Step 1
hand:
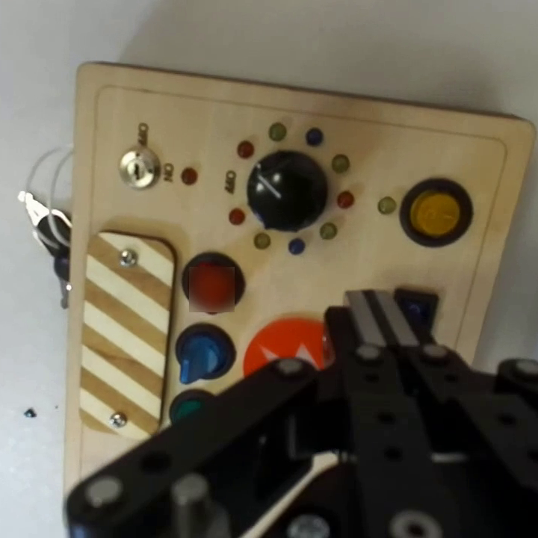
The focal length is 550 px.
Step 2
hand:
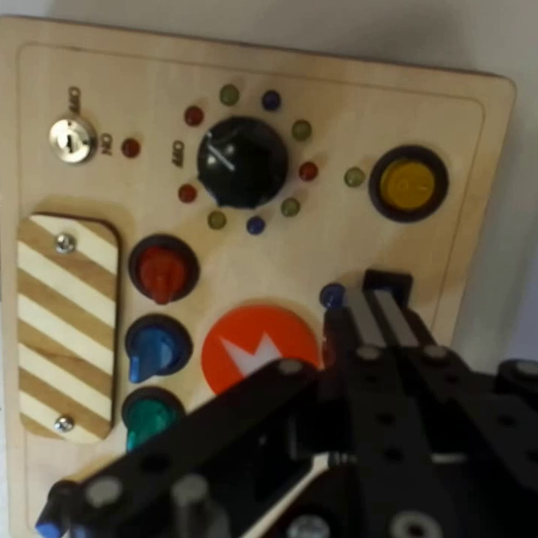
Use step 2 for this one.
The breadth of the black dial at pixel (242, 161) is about 0.026 metres.
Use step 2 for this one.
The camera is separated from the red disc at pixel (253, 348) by 0.181 metres.
